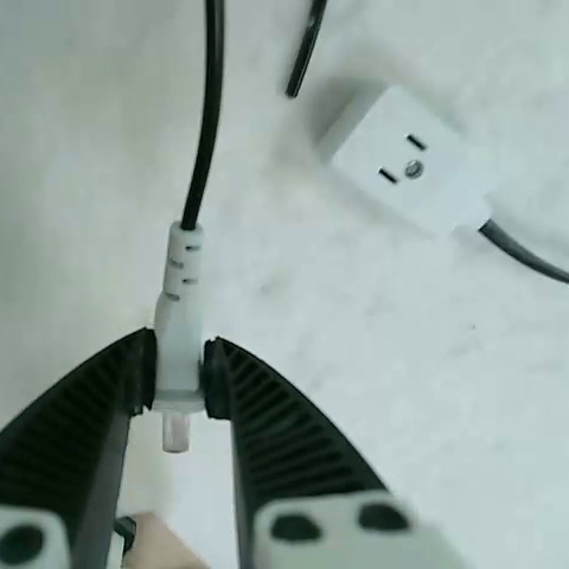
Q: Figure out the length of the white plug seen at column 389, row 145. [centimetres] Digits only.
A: 5.6
